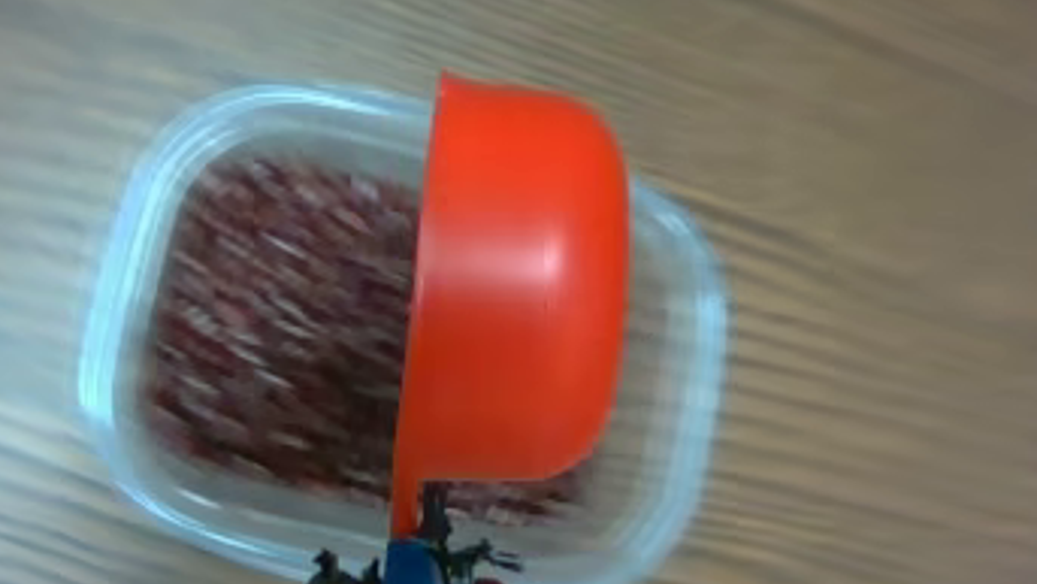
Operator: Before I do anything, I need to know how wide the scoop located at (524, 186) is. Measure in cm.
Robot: About 2.9 cm, judging by the image.
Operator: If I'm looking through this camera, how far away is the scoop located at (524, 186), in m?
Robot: Roughly 0.132 m from the viewpoint.
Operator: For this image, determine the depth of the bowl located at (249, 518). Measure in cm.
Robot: About 23.4 cm from the camera.
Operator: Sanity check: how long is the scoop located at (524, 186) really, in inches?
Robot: About 2.2 in.
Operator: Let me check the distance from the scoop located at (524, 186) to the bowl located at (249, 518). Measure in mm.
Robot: They're about 136 mm apart.
